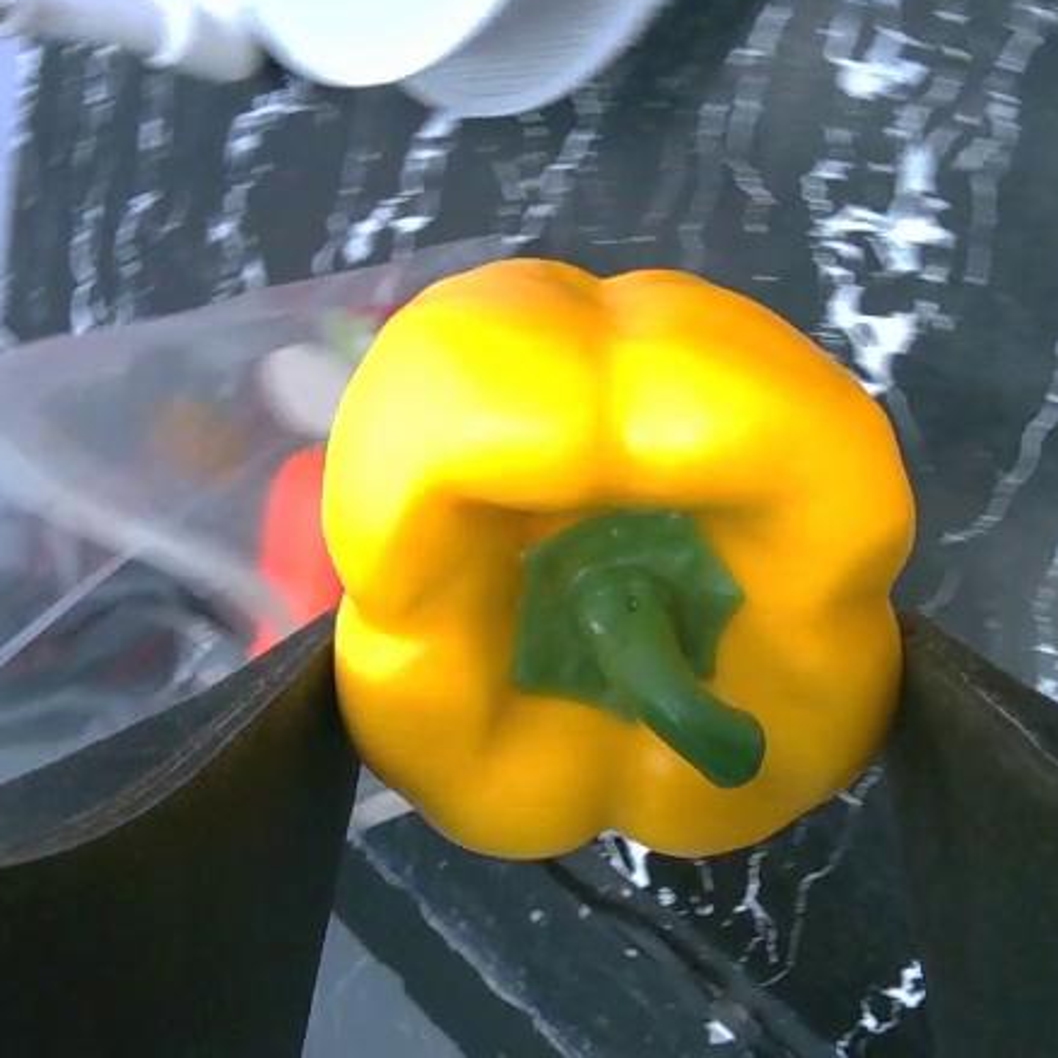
For the yellow pepper, is its width over 50 millimetres? (yes/no)
=> yes
How far away does the yellow pepper sit from the point where this was shot in mm? Just the number.
=> 106
